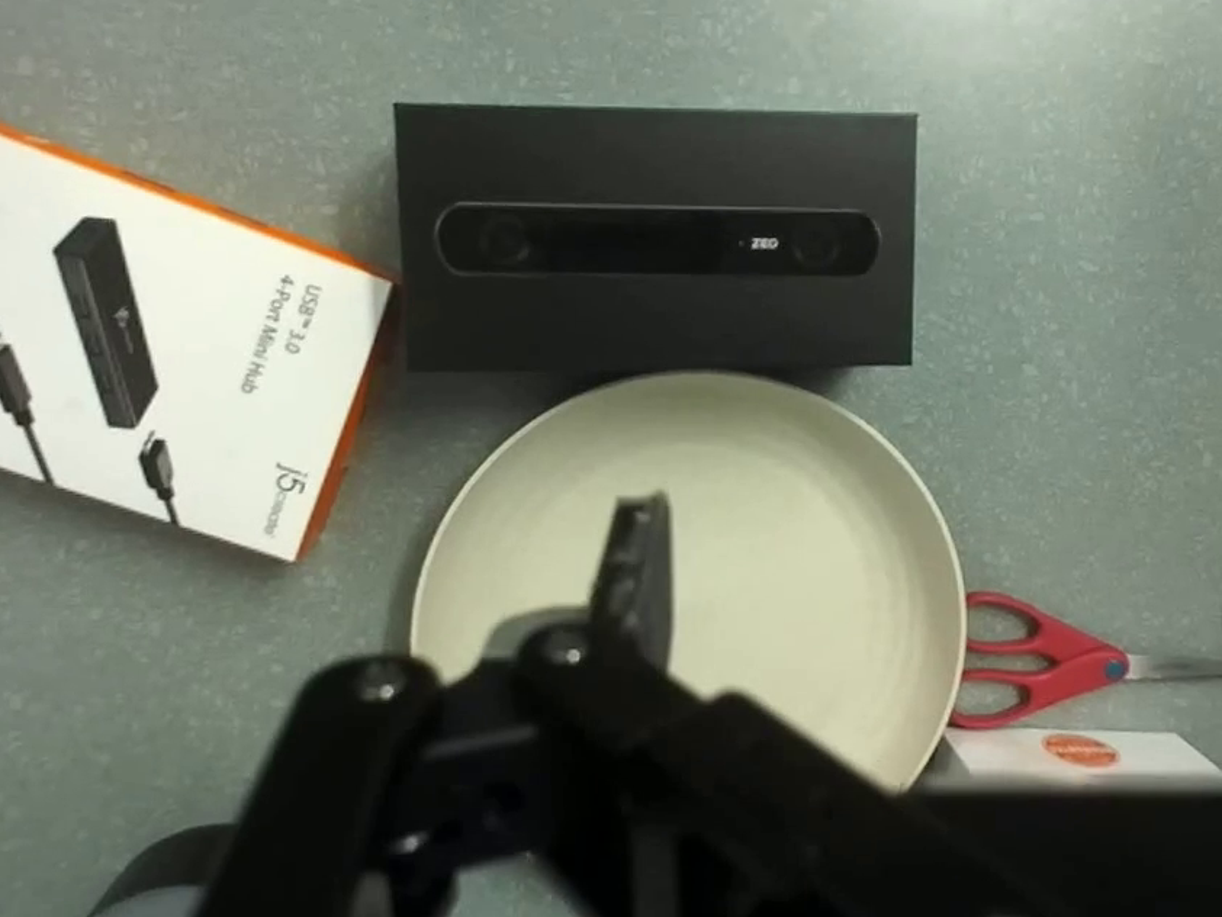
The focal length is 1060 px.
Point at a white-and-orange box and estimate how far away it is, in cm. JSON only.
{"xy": [124, 338], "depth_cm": 42.6}
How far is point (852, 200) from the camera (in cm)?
43.8
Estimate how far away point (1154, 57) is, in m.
0.50
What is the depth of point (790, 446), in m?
0.50
